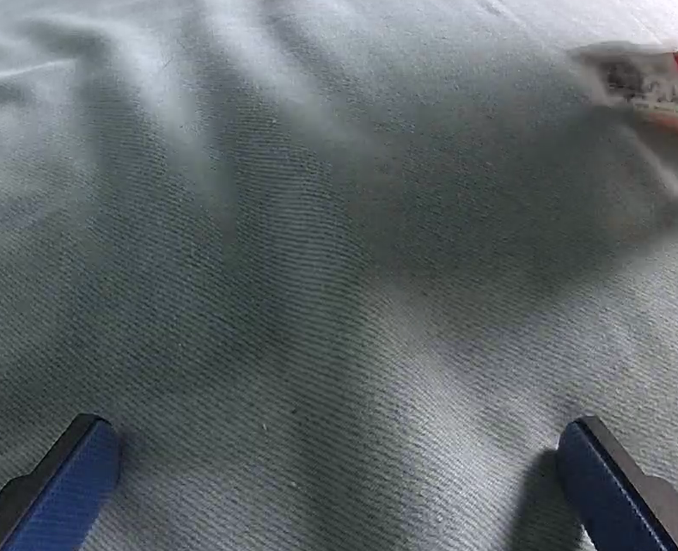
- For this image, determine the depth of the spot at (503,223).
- 6.0 inches
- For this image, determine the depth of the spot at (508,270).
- 5.6 inches
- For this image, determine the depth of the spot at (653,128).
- 7.3 inches
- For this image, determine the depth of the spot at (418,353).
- 5.0 inches
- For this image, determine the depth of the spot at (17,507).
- 2.8 inches
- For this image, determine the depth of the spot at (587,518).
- 3.6 inches
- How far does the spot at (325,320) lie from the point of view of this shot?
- 5.2 inches
